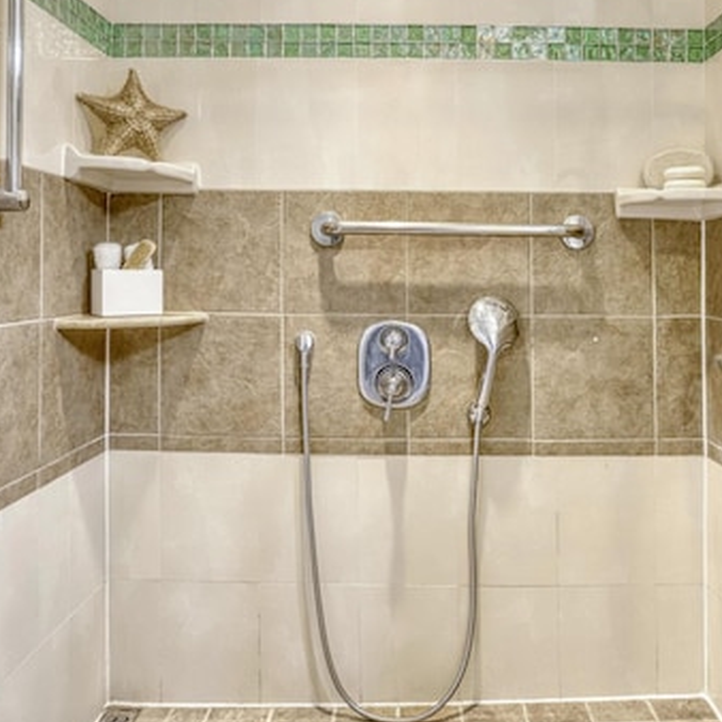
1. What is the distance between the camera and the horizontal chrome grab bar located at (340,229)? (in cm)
177.9 centimetres
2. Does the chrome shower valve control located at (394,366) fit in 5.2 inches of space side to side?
no
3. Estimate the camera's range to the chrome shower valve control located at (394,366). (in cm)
183.0 centimetres
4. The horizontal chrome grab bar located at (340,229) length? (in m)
0.656 metres
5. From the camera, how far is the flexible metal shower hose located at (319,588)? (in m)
1.818 metres
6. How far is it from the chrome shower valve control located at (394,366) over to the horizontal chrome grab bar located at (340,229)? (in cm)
34.6 centimetres
